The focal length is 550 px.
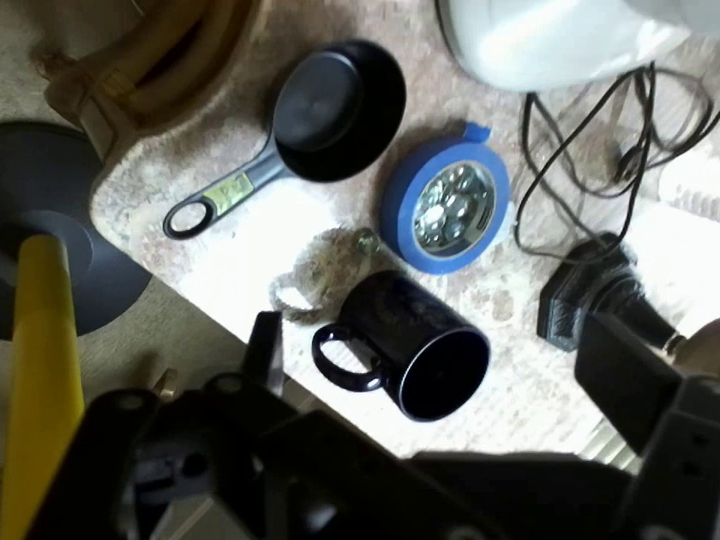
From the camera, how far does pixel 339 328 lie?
43.4 cm

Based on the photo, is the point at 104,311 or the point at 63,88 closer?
the point at 63,88

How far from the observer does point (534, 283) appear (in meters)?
0.561

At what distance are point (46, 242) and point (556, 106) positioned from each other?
2.263ft

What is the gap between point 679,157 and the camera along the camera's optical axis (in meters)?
0.573

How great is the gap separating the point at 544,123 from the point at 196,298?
12.48 inches

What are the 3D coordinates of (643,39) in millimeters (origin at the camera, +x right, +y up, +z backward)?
(205, 168, -415)

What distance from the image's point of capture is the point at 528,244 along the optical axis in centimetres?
52.9

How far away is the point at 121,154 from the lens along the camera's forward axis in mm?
319

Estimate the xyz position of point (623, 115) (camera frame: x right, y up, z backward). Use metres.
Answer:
(0.238, 0.140, -0.517)

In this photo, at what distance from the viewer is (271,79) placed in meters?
0.340

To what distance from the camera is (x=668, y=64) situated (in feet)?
1.700

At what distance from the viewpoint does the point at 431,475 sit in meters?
0.090

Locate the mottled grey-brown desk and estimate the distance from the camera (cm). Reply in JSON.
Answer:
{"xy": [141, 198], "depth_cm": 33.2}

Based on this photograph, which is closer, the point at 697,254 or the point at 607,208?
the point at 607,208

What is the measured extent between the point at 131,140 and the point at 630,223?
1.638ft

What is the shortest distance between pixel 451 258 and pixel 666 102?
27.4 centimetres

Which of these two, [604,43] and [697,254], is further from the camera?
[697,254]
